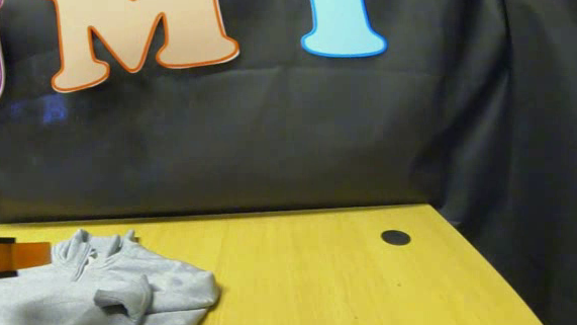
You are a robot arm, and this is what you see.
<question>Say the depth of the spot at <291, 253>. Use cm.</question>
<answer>Approximately 51.6 centimetres.</answer>
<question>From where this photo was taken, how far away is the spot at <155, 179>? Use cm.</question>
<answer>Roughly 62.4 centimetres from the viewpoint.</answer>
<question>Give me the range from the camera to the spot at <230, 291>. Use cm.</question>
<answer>The camera is 41.5 centimetres from the spot at <230, 291>.</answer>
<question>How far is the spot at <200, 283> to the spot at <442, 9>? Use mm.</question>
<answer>Straight line: 803 millimetres.</answer>
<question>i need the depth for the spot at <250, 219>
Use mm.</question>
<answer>Approximately 655 millimetres.</answer>
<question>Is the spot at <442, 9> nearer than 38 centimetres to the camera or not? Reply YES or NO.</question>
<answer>NO.</answer>
